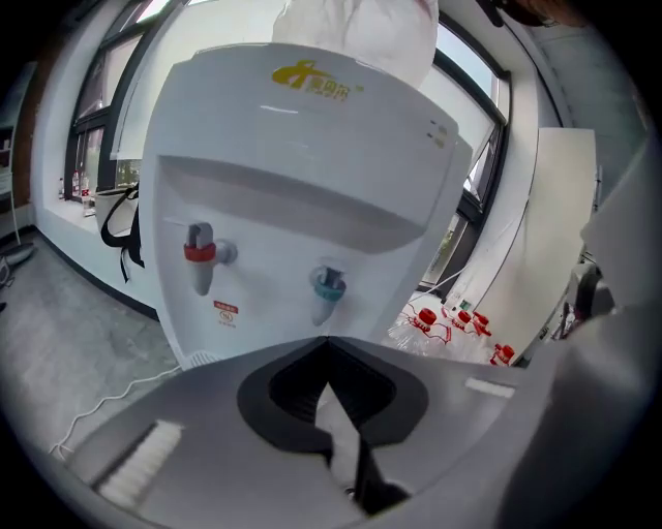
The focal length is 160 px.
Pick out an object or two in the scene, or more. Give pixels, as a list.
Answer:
- glossy white plastic water dispenser [299, 176]

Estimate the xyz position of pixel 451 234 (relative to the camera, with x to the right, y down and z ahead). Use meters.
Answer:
(0.958, -0.229, 1.031)

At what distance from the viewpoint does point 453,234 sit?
3.378ft

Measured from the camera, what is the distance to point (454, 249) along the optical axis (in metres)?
1.026

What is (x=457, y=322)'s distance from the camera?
574 millimetres

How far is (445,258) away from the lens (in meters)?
1.086

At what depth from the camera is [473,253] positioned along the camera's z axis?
2.973ft

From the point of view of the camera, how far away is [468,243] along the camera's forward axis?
937 millimetres

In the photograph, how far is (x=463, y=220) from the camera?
94.8cm

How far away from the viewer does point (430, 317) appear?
0.570 meters

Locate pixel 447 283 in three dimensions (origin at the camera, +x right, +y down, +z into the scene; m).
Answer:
(0.916, 0.160, 1.039)
